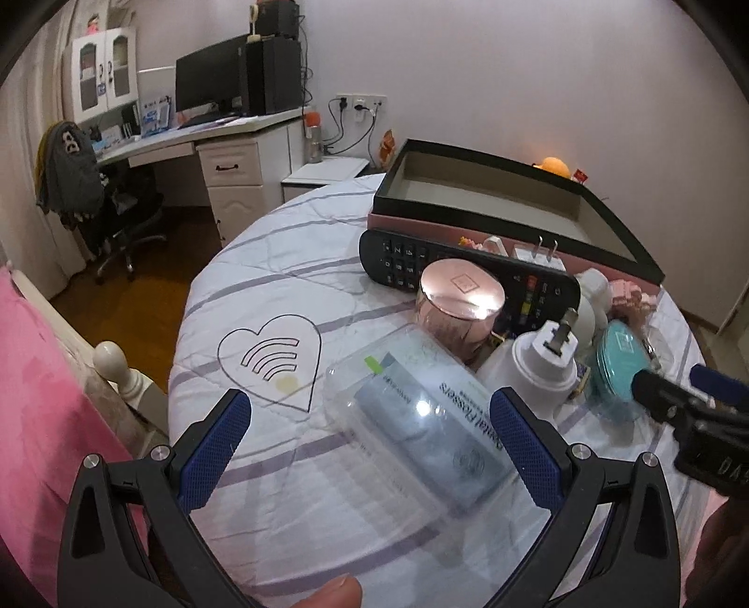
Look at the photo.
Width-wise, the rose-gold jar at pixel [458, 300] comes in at 4.4 centimeters.
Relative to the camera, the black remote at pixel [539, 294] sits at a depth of 14.0 centimeters.
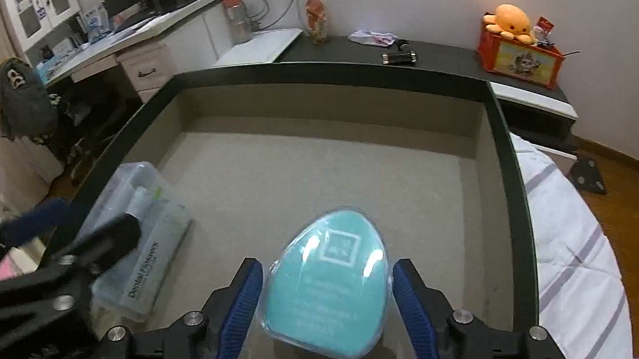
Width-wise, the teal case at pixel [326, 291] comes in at 5.0 centimeters.
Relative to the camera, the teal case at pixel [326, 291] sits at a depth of 10.7 centimeters.
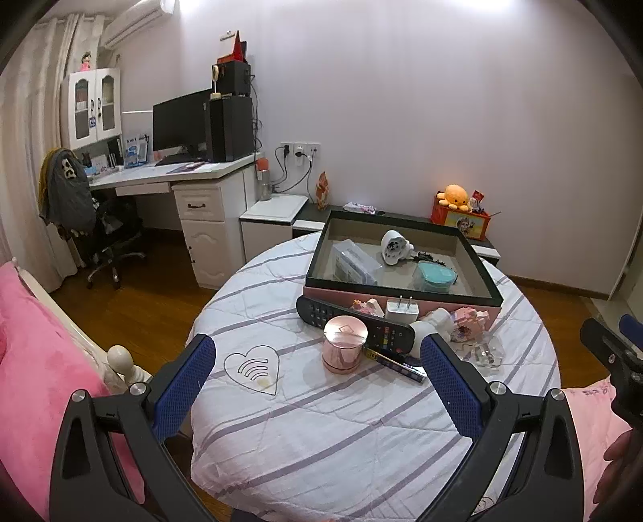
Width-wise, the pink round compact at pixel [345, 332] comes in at 3.9 centimeters.
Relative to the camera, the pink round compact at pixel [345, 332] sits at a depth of 24.4 centimeters.
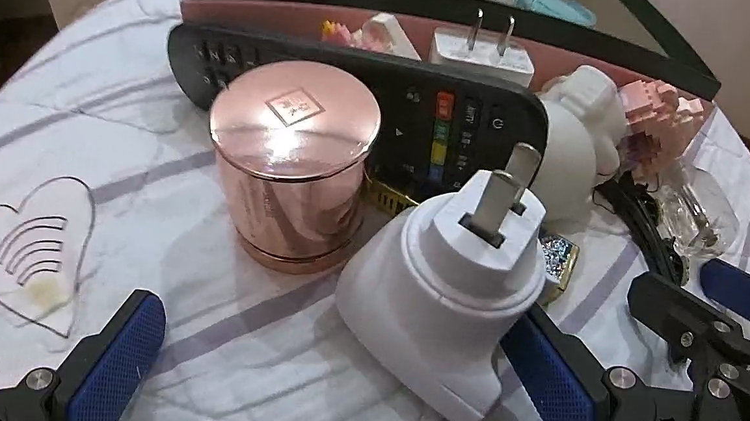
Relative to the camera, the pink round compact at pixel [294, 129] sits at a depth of 9.7 centimeters.
